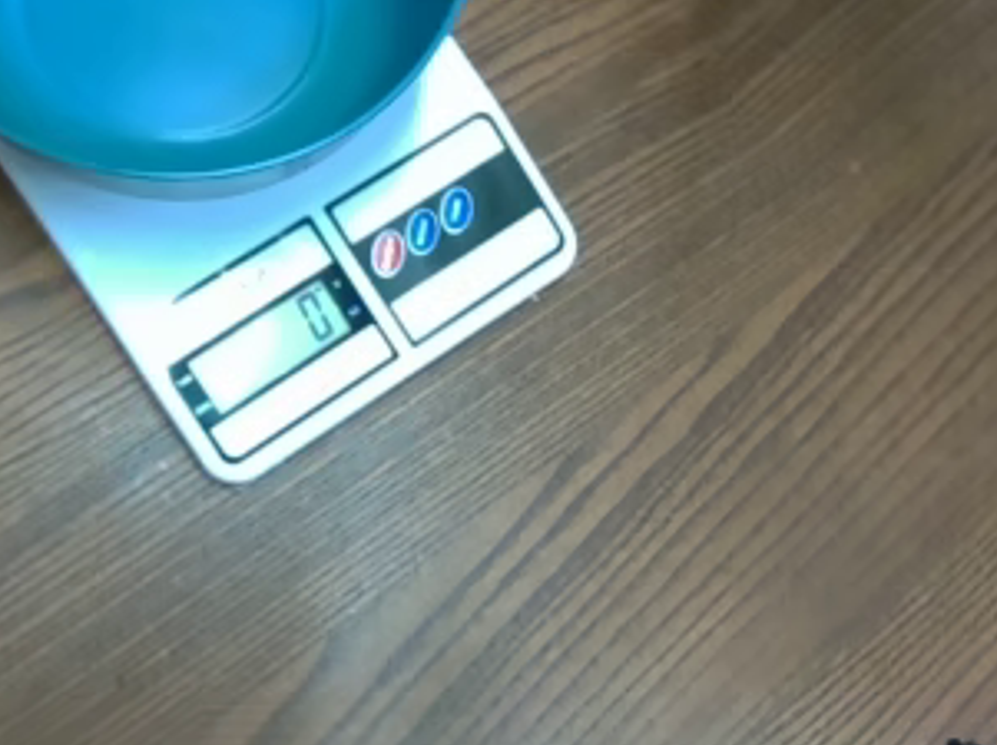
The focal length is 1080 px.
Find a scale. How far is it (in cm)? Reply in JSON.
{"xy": [293, 289], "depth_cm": 35.6}
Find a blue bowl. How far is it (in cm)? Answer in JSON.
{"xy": [167, 4], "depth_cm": 34.5}
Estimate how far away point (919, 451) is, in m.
0.408
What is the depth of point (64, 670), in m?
0.347
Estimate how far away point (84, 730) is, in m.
0.346
